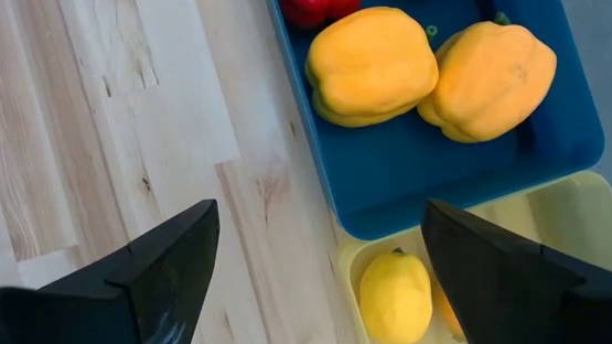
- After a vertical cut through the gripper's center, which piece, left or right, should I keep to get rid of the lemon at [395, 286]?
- left
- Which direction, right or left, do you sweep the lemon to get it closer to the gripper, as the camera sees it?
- left
